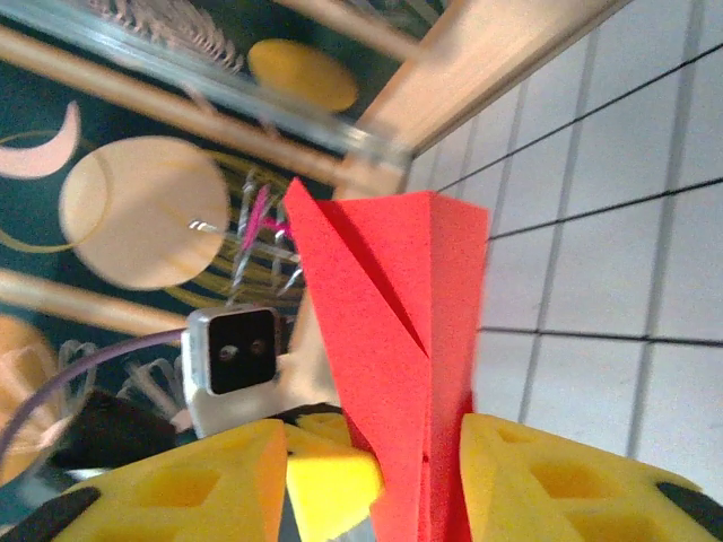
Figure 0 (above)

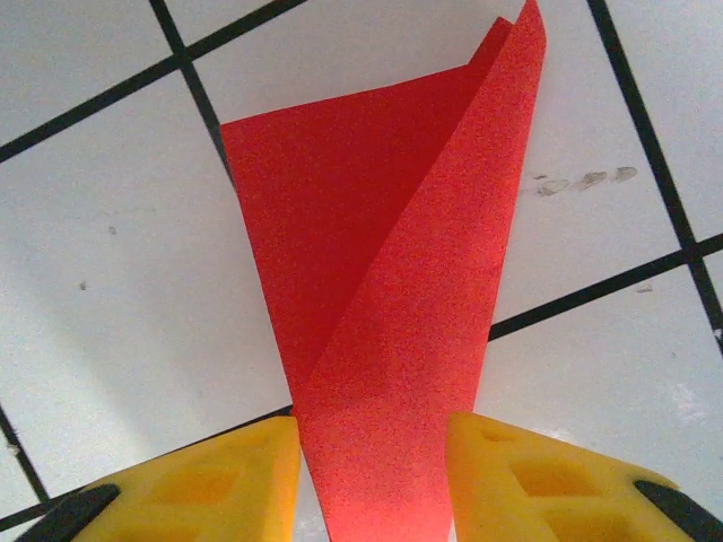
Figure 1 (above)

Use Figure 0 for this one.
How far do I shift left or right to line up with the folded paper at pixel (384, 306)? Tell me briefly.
Estimate: 0.6 centimeters to the right.
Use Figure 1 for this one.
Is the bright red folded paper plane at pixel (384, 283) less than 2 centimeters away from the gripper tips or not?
No.
